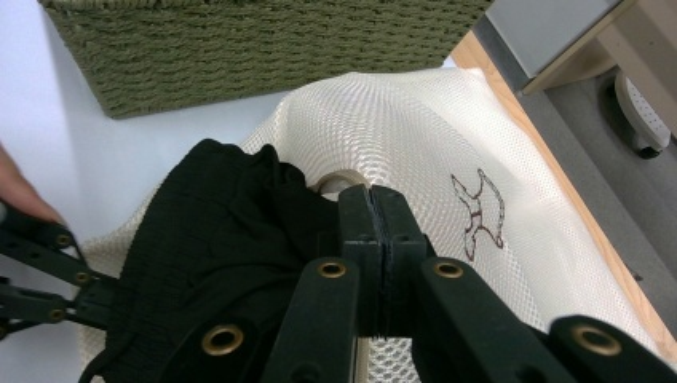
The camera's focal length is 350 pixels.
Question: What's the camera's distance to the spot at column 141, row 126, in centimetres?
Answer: about 29.6 cm

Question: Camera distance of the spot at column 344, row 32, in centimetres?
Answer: about 31.3 cm

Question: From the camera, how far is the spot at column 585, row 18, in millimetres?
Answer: about 1164 mm

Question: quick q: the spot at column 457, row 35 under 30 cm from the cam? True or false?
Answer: false

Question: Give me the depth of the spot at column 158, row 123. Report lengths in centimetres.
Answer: about 30.2 cm

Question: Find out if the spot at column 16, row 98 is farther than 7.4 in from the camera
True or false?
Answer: true

